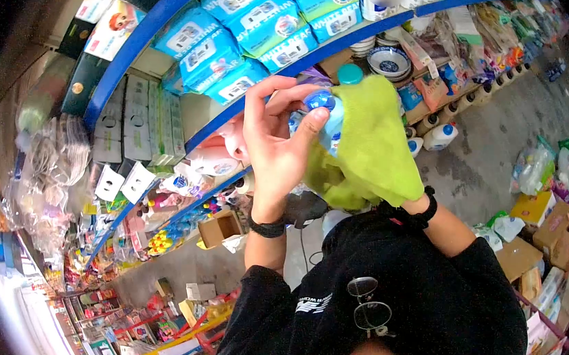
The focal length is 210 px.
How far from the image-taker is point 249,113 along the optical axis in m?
0.185

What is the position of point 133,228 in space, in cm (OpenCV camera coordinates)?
(-98.1, 31.9, 107.1)

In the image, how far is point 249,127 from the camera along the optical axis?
0.624 ft

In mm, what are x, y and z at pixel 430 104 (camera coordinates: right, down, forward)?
(885, -454, 1001)

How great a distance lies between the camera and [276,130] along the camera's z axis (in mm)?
228

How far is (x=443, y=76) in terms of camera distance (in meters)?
0.927

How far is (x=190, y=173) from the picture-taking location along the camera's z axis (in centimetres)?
95.0

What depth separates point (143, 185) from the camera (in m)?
0.512

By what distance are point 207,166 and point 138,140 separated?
46.3 cm

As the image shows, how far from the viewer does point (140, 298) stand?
7.419 feet

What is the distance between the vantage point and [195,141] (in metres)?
0.638

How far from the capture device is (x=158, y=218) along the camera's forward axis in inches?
45.40

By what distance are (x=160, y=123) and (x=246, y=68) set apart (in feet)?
1.113

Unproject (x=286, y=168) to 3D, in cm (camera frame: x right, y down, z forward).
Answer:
(0.2, -0.9, 19.9)

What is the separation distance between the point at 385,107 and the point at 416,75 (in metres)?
0.767
